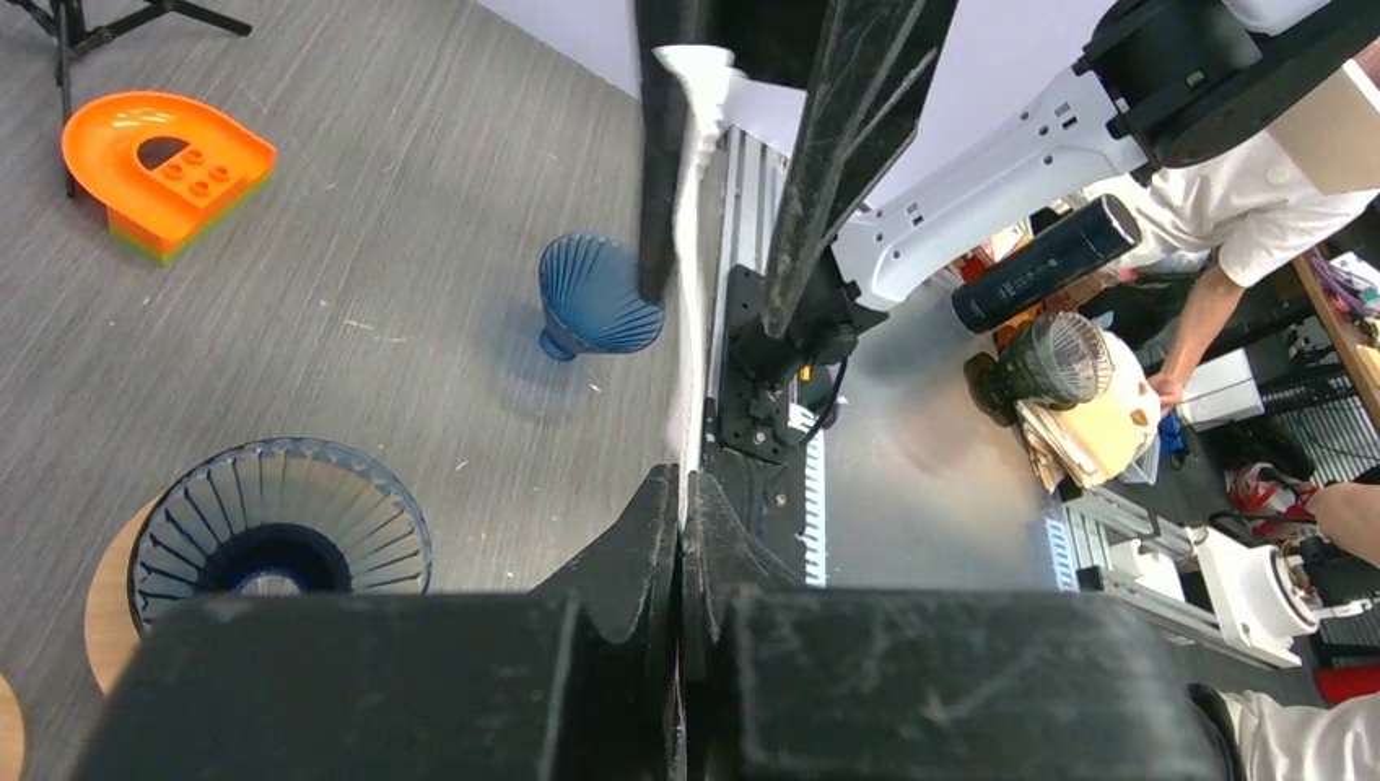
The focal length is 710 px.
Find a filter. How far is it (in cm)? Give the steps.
Pixel: (601, 318)
Endpoints: (599, 236), (602, 351)
Size in the image = sqrt((602 - 599)**2 + (351 - 236)**2) = 115 px
Physical size ~ 8.5 cm
Depth = focal length * physical size / size in the image = 710 * 8.5 / 115 = 52.5 cm
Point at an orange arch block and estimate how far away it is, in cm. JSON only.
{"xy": [165, 199], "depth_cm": 40.0}
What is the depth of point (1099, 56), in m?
0.401
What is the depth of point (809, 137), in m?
0.142
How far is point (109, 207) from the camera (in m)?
0.380
